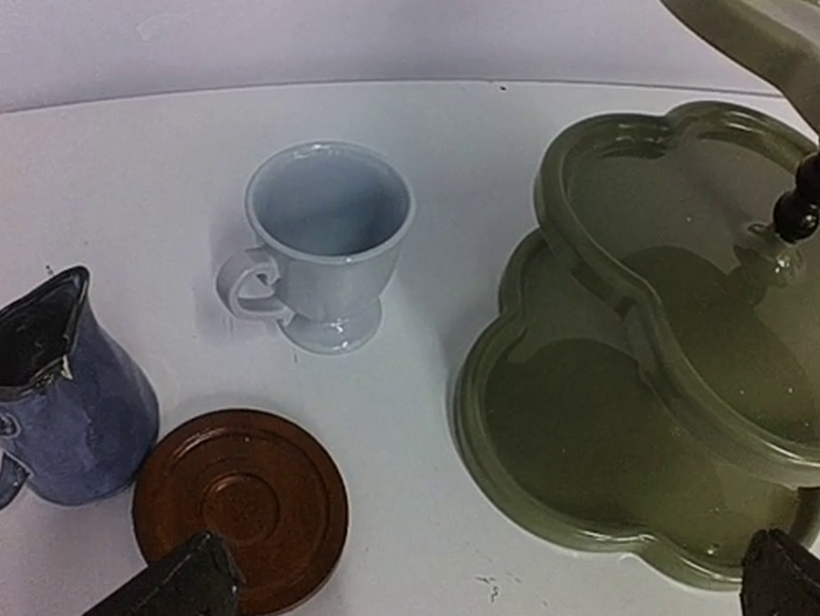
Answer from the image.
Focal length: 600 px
Operator: Estimate how much forward motion is left before the fingertips come level with the brown saucer located at (246, 475).
Robot: About 13.9 cm, forward only.
Operator: side-to-side offset of the brown saucer located at (246, 475) from fingertips
Robot: Probably 12.5 cm left.
Operator: Where does the dark blue mug located at (73, 419) sit, left or right, with respect to the gripper?
Robot: Pretty sure it's left.
Operator: remaining end effector advance to the dark blue mug located at (73, 419)?
Robot: 10.4 cm more.
Operator: how far r the fingers from the pale mug located at (330, 210)
Robot: 26.8 cm.
